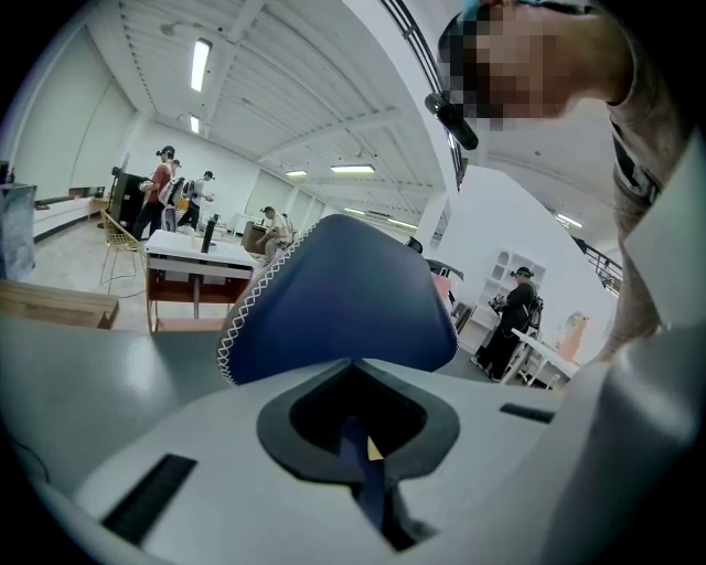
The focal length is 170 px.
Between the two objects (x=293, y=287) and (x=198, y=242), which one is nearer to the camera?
(x=293, y=287)

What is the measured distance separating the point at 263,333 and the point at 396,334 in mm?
197

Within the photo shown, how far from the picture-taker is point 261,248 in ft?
12.36

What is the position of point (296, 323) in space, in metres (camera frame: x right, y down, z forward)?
(-0.061, 0.051, 0.177)

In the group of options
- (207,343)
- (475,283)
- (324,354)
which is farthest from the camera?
(475,283)

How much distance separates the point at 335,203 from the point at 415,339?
6077 millimetres

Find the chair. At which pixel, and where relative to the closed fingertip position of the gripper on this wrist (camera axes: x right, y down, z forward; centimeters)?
[342,292], offset (-1.9, -3.4, 10.7)

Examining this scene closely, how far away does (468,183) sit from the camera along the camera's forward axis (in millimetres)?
3051

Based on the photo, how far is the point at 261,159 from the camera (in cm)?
408.7

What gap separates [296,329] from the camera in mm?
176

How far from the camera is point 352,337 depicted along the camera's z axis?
0.22 meters

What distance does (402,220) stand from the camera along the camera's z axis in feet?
16.68

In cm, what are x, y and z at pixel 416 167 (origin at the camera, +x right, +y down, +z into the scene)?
(123.5, -208.9, 265.0)

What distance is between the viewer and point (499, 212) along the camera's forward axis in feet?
8.57

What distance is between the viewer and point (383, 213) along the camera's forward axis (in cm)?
537.6

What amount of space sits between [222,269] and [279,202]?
5470 millimetres

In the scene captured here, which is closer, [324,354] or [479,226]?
[324,354]

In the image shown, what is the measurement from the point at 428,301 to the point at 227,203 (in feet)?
20.54
